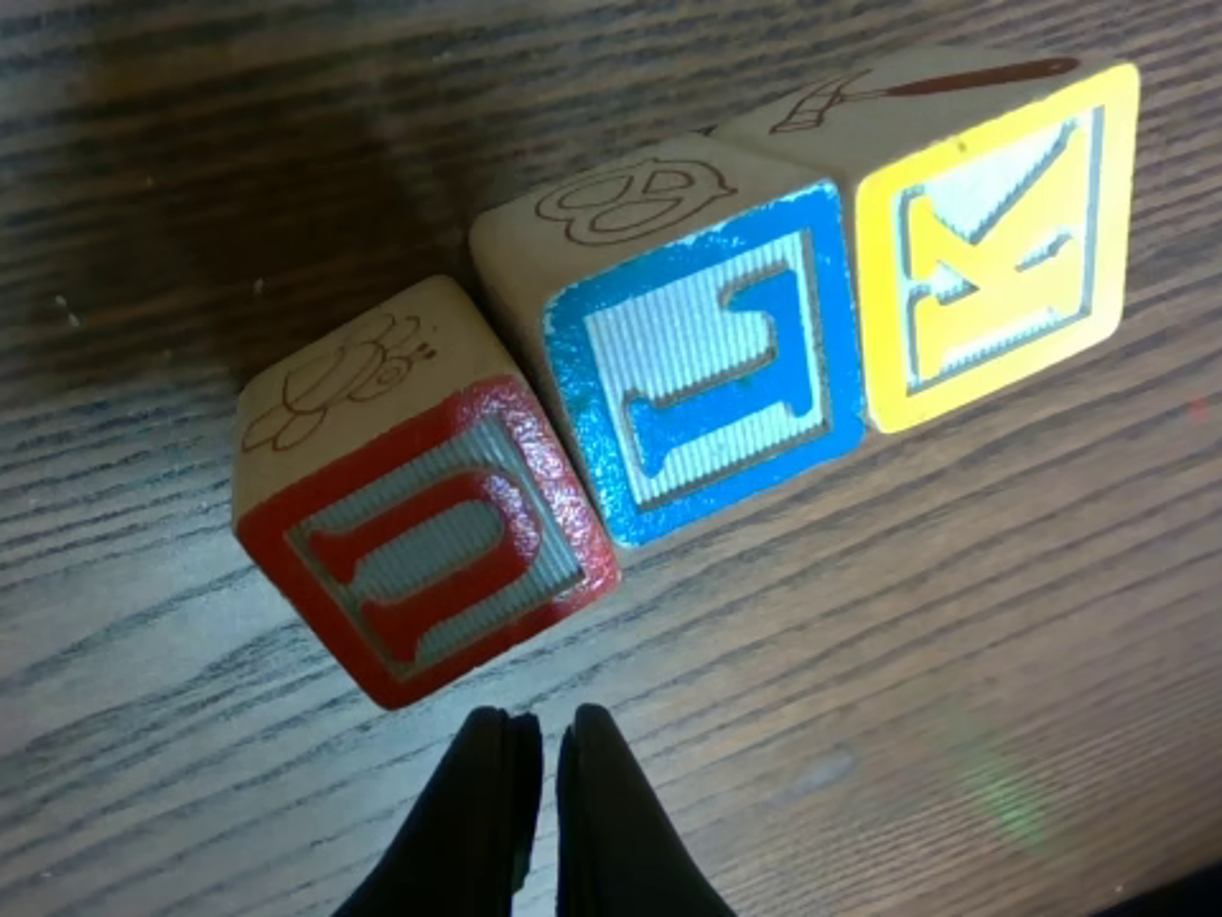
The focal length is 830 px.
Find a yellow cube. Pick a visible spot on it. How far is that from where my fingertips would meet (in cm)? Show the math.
Where the fingertips would meet: at (509, 753), depth ≈ 9.5 cm
Yellow cube: at (976, 141), depth ≈ 7.4 cm
Forward = object depth - fingertip depth = 7.4 - 9.5 = -2.1 cm
Right of the fingertips ≈ 4.2 cm
Down from the fingertips ≈ -6.3 cm
Distance = sqrt(forward^2 + right^2 + down^2) = sqrt((-2.1)^2 + 4.2^2 + (-6.3)^2) = 7.9 cm
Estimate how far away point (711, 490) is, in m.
0.084
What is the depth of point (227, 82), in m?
0.083
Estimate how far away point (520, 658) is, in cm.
13.0
